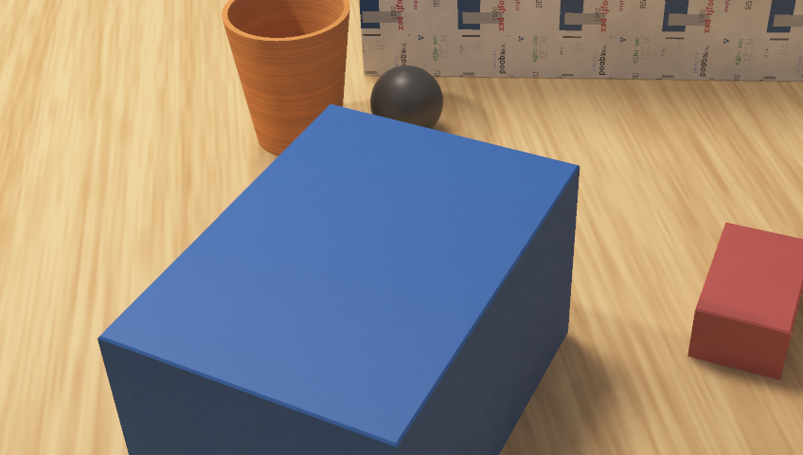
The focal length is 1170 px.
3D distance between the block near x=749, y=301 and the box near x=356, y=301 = 183 mm.
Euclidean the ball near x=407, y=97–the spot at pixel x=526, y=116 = 79 mm.
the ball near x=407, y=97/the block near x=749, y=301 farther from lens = The ball.
